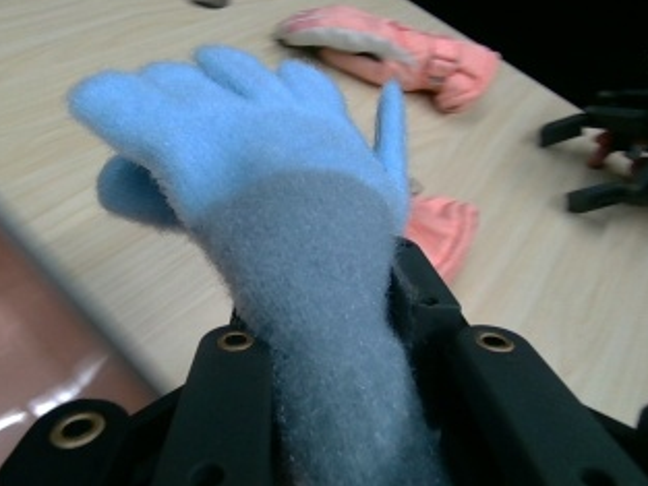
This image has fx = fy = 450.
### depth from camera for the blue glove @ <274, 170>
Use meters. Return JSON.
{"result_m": 0.097}

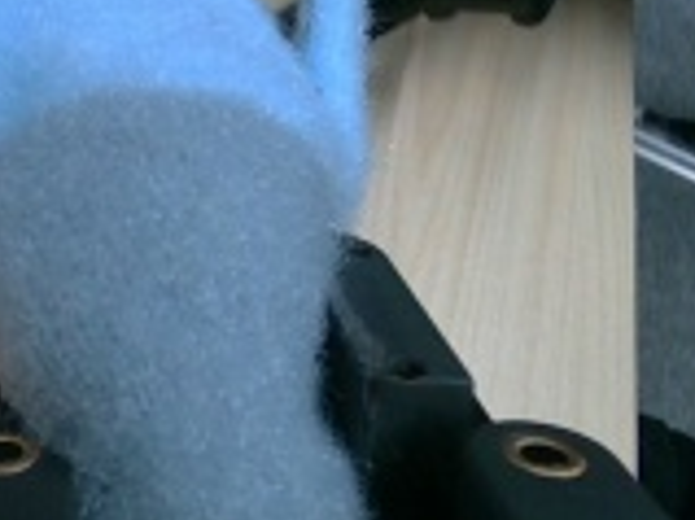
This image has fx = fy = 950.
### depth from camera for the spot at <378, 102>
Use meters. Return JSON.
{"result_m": 0.285}

